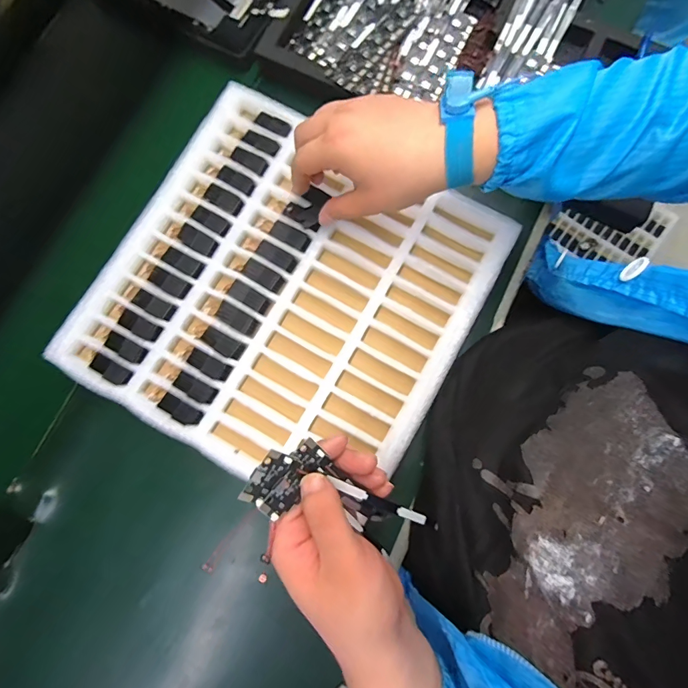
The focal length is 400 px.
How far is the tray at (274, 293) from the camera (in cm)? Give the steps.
Edge pixels: (129, 229), (437, 393)
Physical size: about 34.9 cm
Size in the image = sqrt((437 - 129)^2 + (393 - 229)^2) = 349 px
Distance = focal length * physical size / size in the image = 400 * 34.9 / 349 = 40.0 cm
